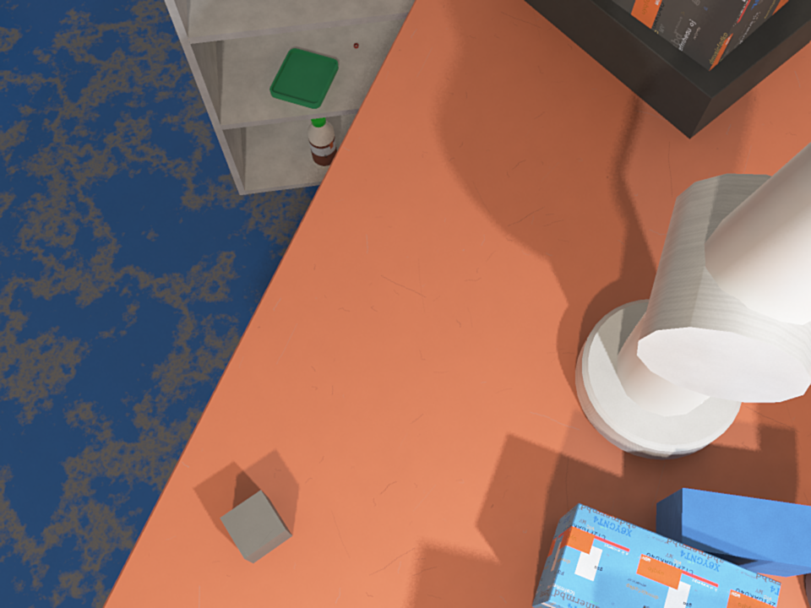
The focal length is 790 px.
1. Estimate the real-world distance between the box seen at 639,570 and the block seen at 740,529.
Looks like 79 mm.
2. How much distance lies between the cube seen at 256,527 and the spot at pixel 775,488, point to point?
Roughly 386 mm.
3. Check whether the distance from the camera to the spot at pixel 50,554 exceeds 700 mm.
yes
